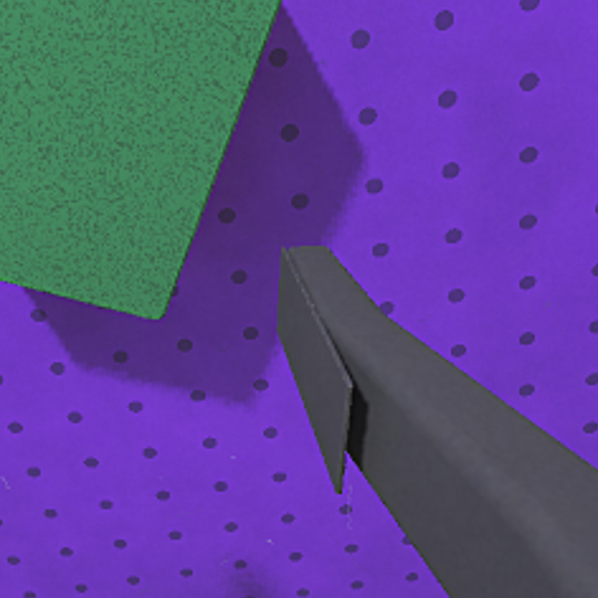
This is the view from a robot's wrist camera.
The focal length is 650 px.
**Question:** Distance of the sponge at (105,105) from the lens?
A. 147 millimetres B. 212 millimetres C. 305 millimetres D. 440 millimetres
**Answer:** A

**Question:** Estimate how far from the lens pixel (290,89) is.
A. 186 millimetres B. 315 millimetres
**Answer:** A

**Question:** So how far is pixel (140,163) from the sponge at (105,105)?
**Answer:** 17 millimetres

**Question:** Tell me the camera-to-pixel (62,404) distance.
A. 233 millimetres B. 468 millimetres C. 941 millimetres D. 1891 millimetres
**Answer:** A

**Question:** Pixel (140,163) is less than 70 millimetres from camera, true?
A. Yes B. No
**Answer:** B

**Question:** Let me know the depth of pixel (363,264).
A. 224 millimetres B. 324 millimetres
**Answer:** A

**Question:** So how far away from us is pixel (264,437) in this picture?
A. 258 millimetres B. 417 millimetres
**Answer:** A

